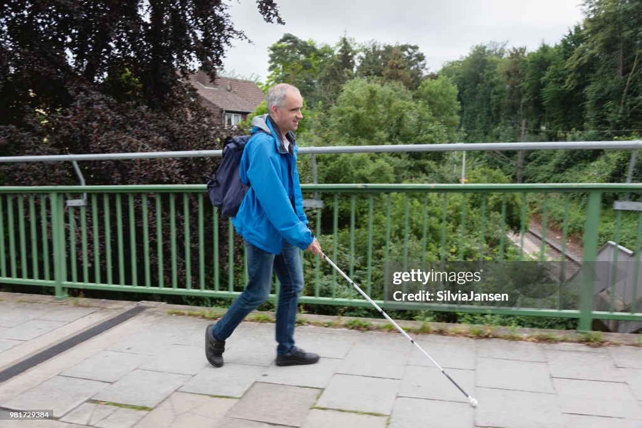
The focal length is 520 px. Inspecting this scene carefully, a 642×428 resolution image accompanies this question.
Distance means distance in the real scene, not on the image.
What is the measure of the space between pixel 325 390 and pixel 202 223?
219 cm

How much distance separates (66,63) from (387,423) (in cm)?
749

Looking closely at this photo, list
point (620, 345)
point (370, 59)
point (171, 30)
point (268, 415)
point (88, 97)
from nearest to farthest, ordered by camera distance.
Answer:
1. point (268, 415)
2. point (620, 345)
3. point (88, 97)
4. point (171, 30)
5. point (370, 59)

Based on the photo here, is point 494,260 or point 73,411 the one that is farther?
point 494,260

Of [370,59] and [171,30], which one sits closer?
[171,30]

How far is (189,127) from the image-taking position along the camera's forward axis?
7.90 m

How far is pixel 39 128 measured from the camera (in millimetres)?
7000

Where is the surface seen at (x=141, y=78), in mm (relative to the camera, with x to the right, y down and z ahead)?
(-3057, -2299, 8914)

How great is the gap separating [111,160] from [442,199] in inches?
165

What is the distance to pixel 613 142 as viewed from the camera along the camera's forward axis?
4105 mm

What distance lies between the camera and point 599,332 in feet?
13.3

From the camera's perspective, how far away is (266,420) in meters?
2.95

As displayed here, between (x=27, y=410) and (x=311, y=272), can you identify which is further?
(x=311, y=272)

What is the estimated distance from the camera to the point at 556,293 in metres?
4.21

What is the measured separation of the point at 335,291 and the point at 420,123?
85.5 feet

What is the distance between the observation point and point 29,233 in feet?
19.8

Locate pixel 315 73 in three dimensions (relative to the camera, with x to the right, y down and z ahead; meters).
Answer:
(-0.81, -19.04, 70.88)

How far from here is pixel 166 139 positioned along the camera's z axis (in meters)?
7.55

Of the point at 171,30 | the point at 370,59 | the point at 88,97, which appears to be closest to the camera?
the point at 88,97

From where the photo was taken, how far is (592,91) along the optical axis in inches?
1841

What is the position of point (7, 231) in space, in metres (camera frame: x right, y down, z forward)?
(-3.62, 0.20, 6.06)

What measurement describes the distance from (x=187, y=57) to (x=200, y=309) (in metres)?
5.76

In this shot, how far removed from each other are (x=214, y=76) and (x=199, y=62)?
0.53 meters
